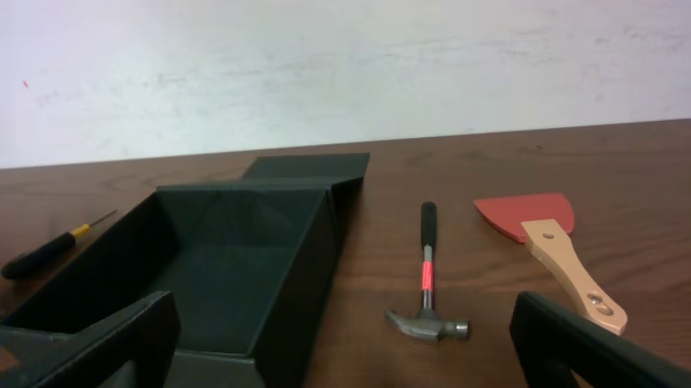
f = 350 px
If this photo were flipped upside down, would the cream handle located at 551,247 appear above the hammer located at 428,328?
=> no
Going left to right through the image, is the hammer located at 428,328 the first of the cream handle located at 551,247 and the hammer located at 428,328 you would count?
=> yes
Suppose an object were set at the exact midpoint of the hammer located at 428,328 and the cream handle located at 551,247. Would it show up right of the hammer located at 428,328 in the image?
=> yes
